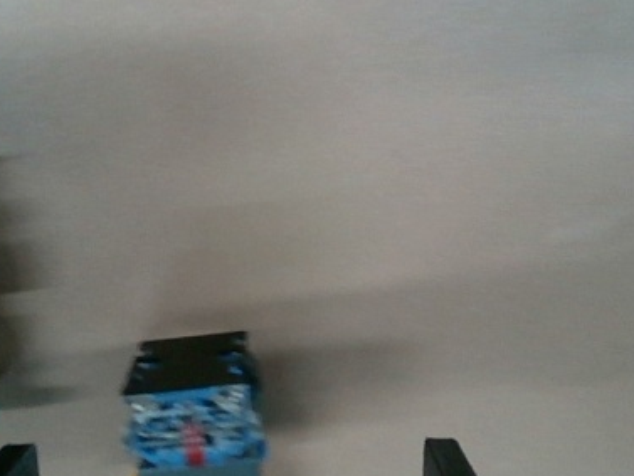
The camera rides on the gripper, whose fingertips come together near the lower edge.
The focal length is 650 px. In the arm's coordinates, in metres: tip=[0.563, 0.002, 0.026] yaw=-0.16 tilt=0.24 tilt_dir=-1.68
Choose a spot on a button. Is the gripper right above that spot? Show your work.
Button: at (195, 446)
Spot straight below the gripper: (236, 435)
Gap right in the picture: about -0.011 m
Gap up in the picture: about -0.003 m
Picture right, in the arm's axes = (cos(yaw), sin(yaw)) = (cos(-0.16), sin(-0.16)) = (0.987, -0.159)
Picture up, in the arm's axes = (-sin(yaw), cos(yaw)) = (0.159, 0.987)
Move = gap right * picture right + gap up * picture up = -0.011 * (0.987, -0.159) + (-0.003) * (0.159, 0.987) = (-0.011, -0.001) m
Goal = tip + move = (0.563, 0.002) + (-0.011, -0.001) = (0.552, 0.001) m
Length of the move = sqrt((-0.011)^2 + (-0.001)^2) = 0.011 m
Lined up (within 0.02 m)? 0.011 < 0.02, so yes
